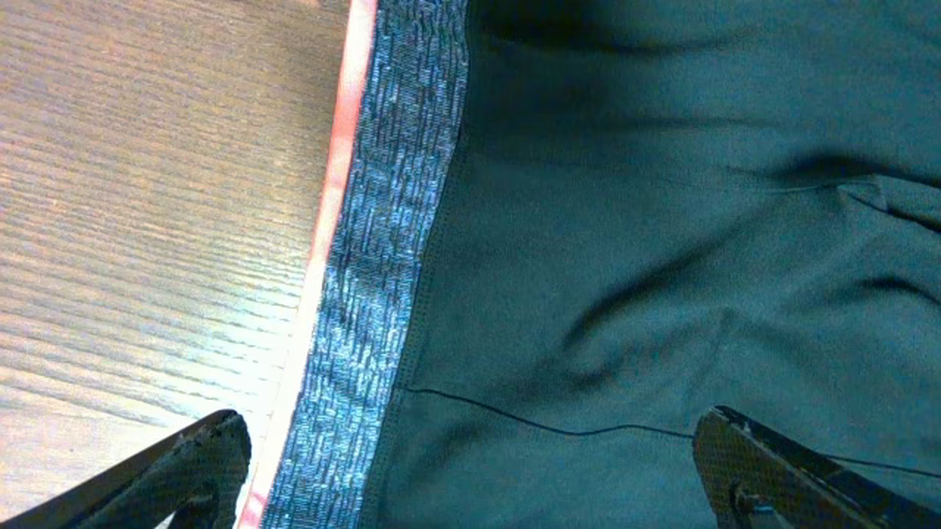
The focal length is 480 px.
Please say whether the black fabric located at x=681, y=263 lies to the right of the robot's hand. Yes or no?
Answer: Yes.
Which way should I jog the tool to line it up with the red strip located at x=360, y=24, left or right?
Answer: Left.
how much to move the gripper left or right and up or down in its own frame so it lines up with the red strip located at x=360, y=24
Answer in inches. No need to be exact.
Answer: It's 2 inches to the left and 3 inches up in the gripper's frame.
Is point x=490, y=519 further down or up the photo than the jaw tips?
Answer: In the photo, point x=490, y=519 appears further down.
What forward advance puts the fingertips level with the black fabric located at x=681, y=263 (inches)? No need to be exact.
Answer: 5 inches.
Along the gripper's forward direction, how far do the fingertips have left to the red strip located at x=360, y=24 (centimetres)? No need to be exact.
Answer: 14 centimetres.
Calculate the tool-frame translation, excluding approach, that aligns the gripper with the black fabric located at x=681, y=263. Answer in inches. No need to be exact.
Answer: Right: 4 inches and down: 1 inch.
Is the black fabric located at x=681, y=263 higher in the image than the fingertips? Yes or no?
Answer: Yes.
